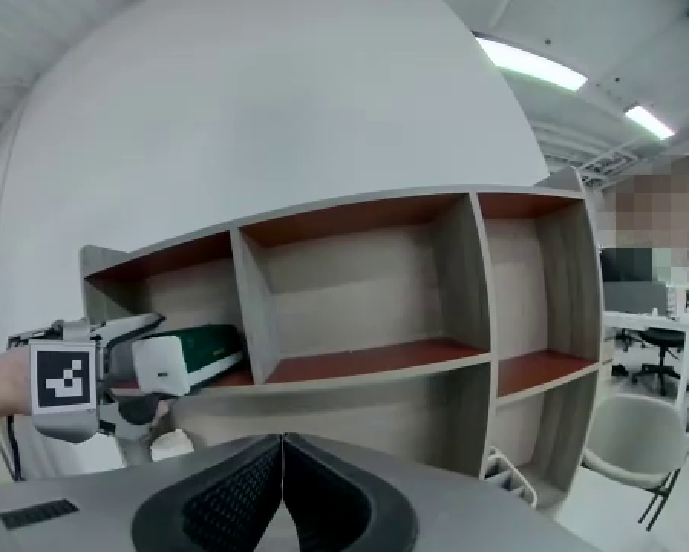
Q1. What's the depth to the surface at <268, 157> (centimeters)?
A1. 42.0

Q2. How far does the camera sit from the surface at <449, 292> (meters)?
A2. 0.390

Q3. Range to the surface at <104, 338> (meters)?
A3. 0.146

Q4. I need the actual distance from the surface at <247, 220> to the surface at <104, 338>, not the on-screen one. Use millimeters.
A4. 220

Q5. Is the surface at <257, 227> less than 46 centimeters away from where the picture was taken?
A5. Yep

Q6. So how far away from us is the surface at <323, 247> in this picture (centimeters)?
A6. 41.4

